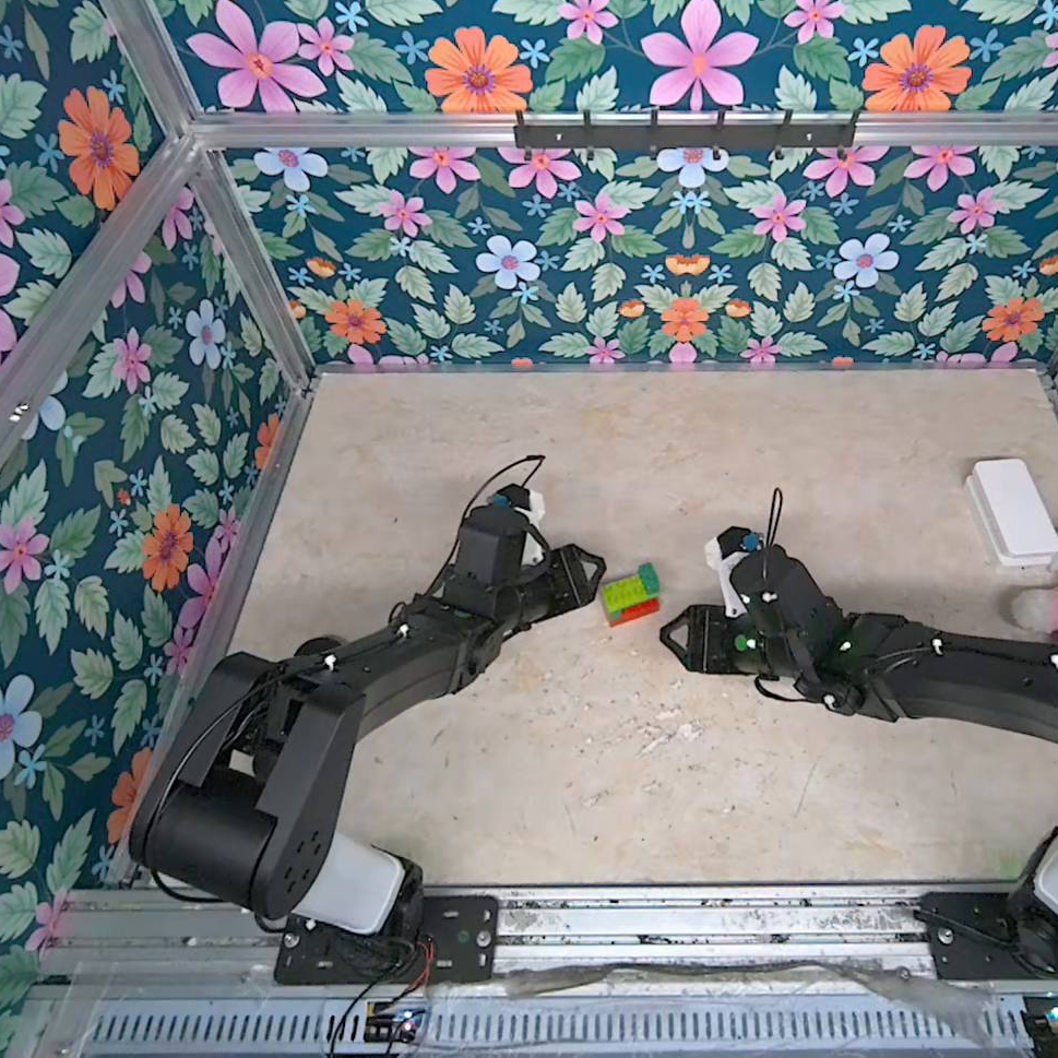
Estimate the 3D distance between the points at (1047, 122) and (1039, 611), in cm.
58.1
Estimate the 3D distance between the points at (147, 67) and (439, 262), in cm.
38.7
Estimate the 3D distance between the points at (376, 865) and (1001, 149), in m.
1.02
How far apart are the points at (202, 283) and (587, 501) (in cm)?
56.8
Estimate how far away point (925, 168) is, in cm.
101.4
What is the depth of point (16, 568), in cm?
72.8
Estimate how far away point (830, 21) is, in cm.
86.9
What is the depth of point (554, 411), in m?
1.17
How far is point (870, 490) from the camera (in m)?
1.09
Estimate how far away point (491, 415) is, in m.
1.17
